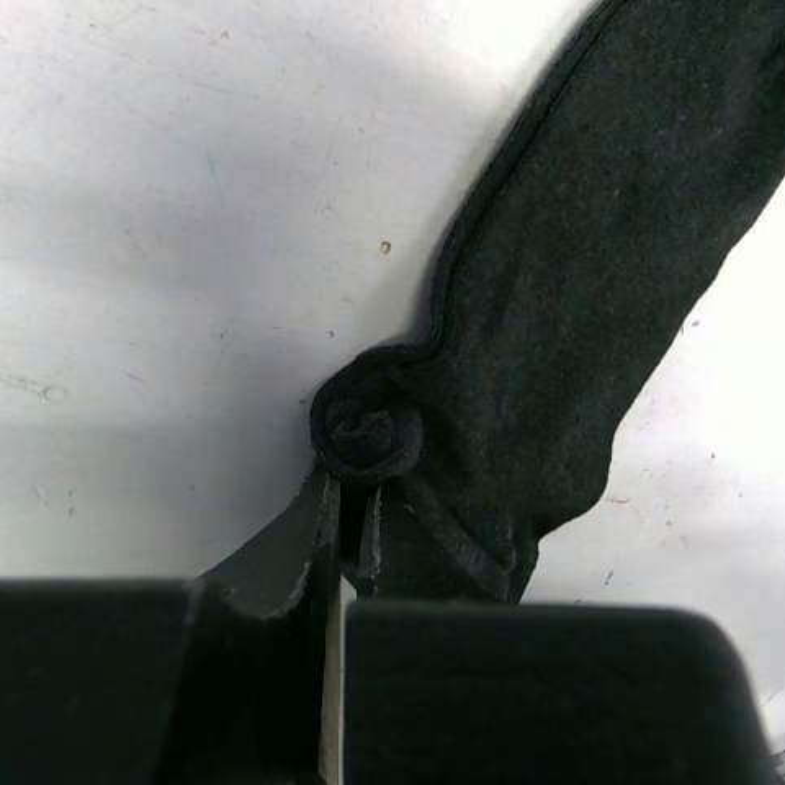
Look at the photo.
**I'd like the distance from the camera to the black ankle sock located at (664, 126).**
It's about 16.4 centimetres away.

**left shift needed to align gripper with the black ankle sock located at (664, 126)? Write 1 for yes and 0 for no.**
0

